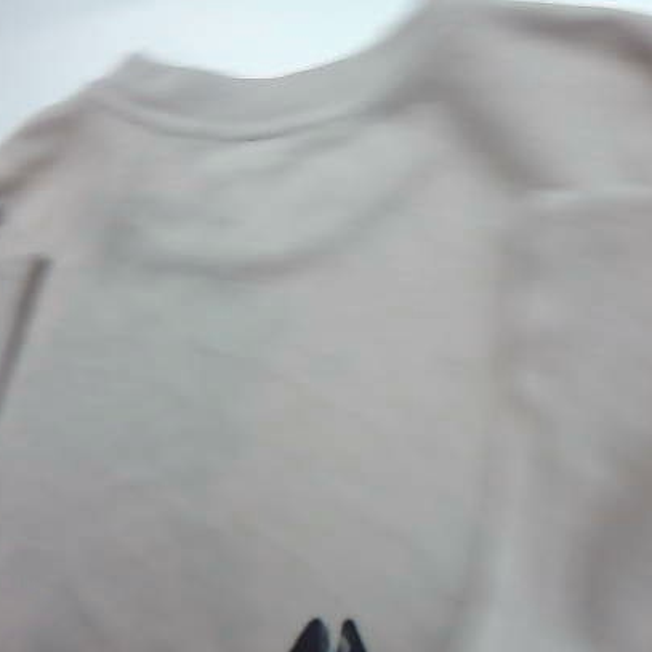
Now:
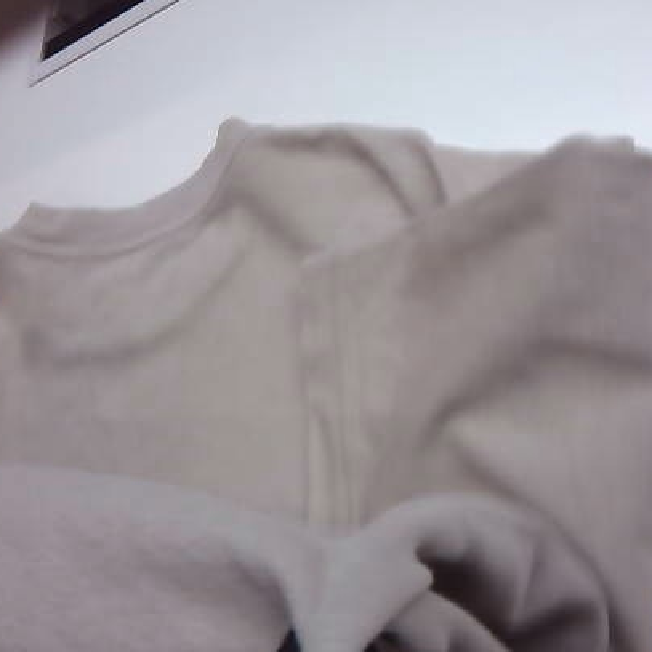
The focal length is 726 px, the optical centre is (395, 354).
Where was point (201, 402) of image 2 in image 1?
[351, 361]
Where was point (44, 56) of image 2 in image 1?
out of view
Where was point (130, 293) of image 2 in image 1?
[259, 193]
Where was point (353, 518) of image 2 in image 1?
[583, 580]
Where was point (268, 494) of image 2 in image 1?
[444, 509]
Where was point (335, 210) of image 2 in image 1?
[590, 134]
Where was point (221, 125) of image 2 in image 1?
out of view
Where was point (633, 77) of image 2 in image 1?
out of view
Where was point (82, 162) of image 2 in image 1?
[199, 3]
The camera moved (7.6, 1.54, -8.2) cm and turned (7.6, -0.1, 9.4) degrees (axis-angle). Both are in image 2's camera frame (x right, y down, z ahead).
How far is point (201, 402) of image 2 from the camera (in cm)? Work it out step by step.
Match in image 1: (351, 361)
Lens distortion: small
With the camera's turn undone = (351, 361) rotated by (-7.6, 0.1, -9.4) degrees = (362, 465)
Disparity in x = 362 − 201 = 161 px
Pixels from centre = 362 − 395 = -33 px
Depth = (focal length × move right − pixels from centre × move ahead) ÷ disparity = (726 × 7.6 − (-33) × (-8.2)) ÷ 161 = (5517.6 − 270.6) ÷ 161 = 5247 ÷ 161 = 32.6 cm
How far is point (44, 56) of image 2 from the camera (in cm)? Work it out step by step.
Match in image 1: out of view, so can't triangulate
Estimated depth ≈ 50.8 cm
